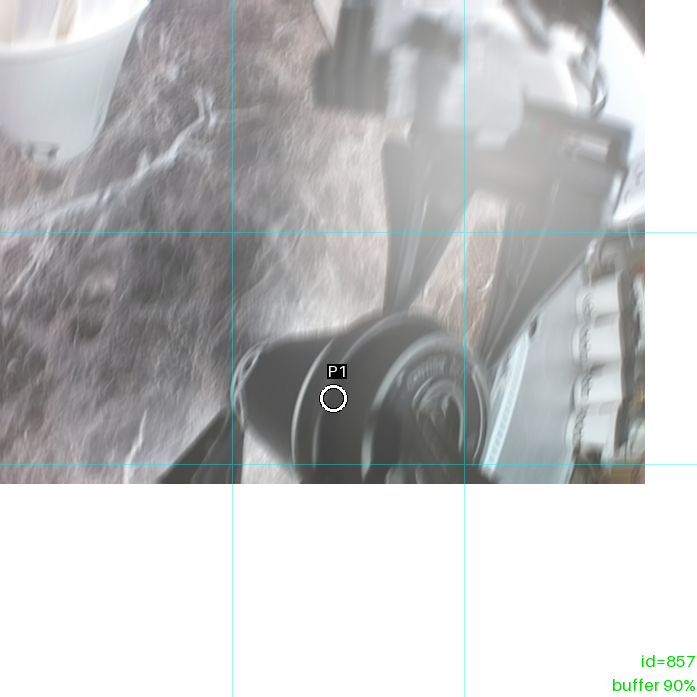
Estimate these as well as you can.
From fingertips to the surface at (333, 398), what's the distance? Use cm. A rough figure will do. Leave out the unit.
1

